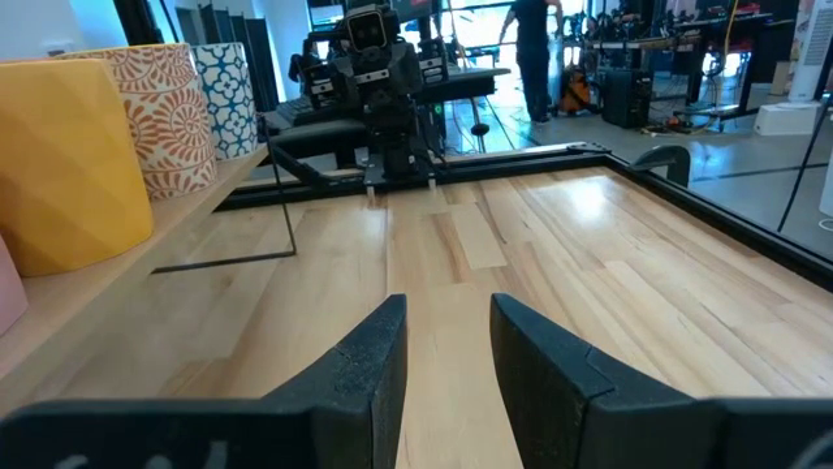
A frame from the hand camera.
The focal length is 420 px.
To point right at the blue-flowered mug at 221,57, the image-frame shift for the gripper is up.
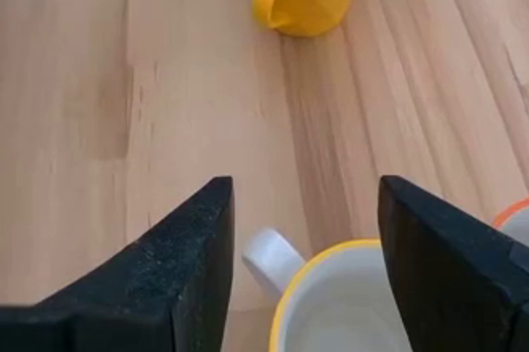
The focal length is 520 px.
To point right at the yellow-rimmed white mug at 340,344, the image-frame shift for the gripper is down.
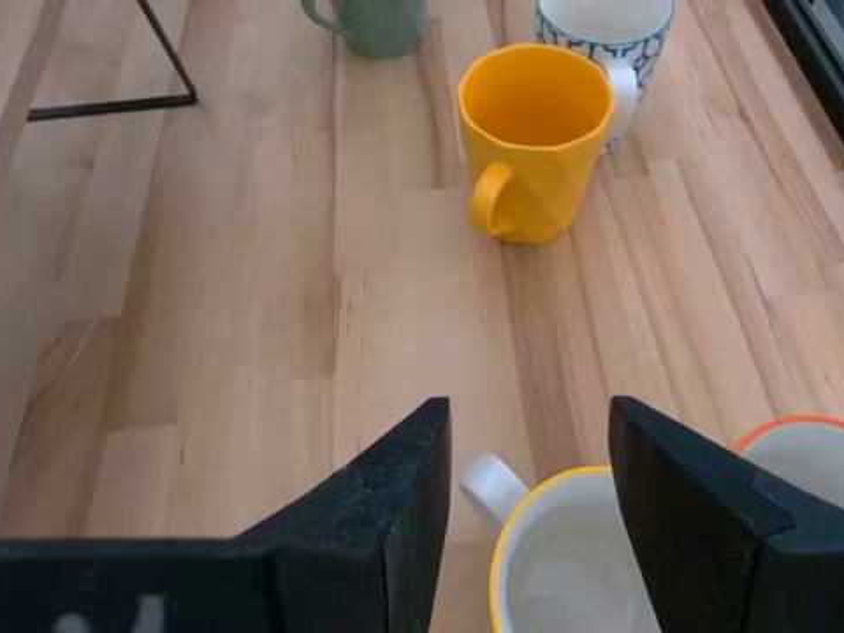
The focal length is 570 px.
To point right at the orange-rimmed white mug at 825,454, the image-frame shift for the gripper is down.
